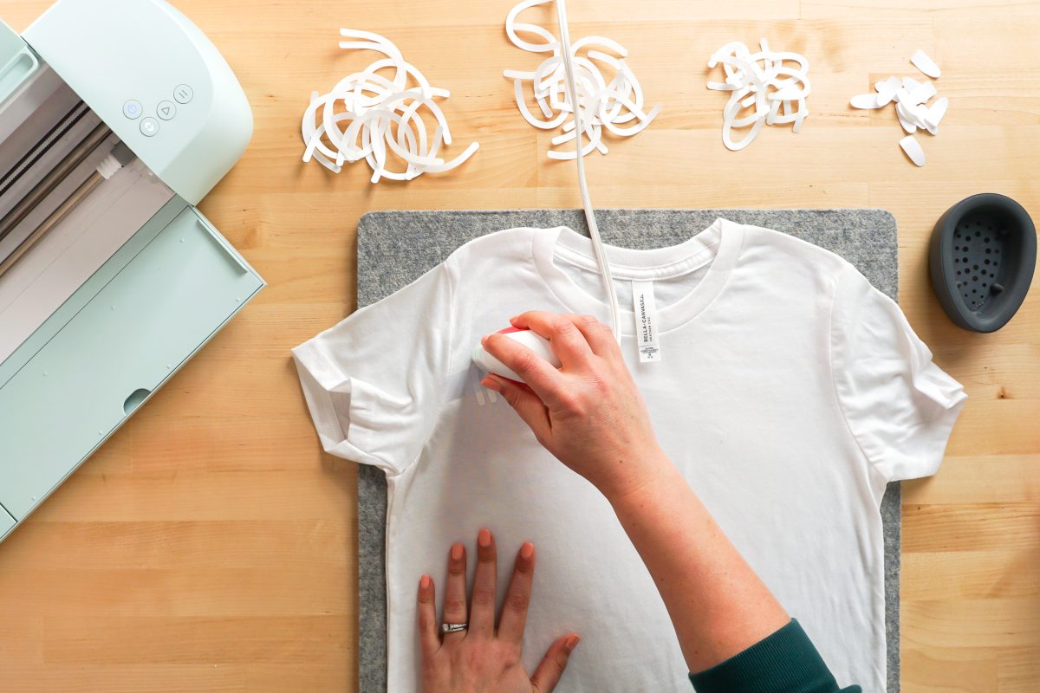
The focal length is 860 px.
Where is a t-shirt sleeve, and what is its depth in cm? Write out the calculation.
Location: (889, 381)
Endpoints: (846, 267), (926, 475)
Apparent size = sqrt((926 - 846)**2 + (475 - 267)**2) = 223 px
Real size ~ 17.3 cm
Depth = focal length * real size / apparent size = 860 * 17.3 / 223 = 66.7 cm
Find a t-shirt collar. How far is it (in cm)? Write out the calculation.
Location: (640, 268)
Endpoints: (537, 270), (731, 268)
Apparent size = sqrt((731 - 537)**2 + (270 - 268)**2) = 194 px
Real size ~ 14.8 cm
Depth = focal length * real size / apparent size = 860 * 14.8 / 194 = 65.6 cm
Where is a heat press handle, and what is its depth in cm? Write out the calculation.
Location: (521, 339)
Endpoints: (474, 363), (550, 346)
Apparent size = sqrt((550 - 474)**2 + (363 - 346)**2) = 78 px
Real size ~ 5.2 cm
Depth = focal length * real size / apparent size = 860 * 5.2 / 78 = 57.3 cm
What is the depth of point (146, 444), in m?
0.682
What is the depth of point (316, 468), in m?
0.684
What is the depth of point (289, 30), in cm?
68.4
